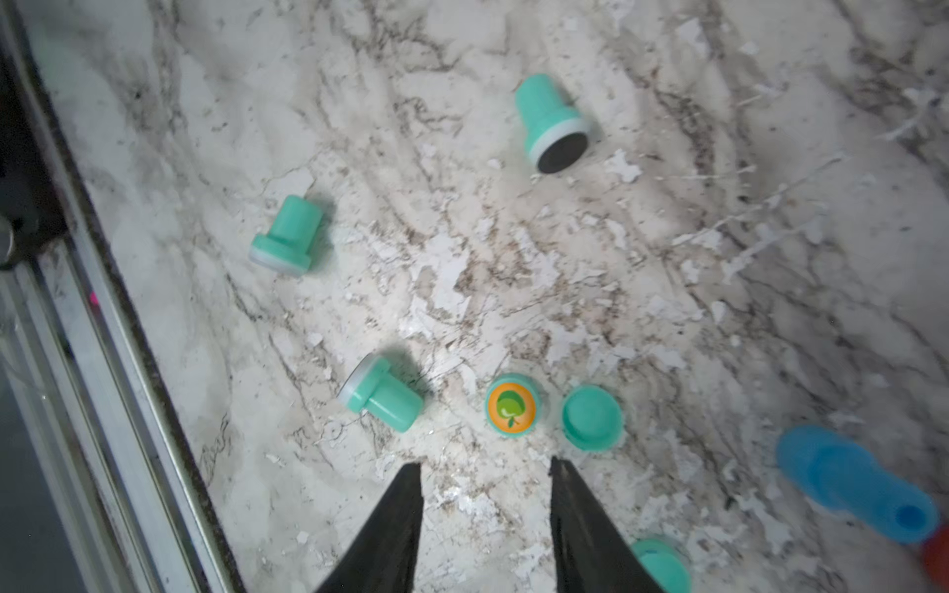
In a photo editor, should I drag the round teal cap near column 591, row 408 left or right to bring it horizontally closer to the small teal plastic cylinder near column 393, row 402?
left
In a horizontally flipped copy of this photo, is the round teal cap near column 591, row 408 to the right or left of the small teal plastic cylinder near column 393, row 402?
left
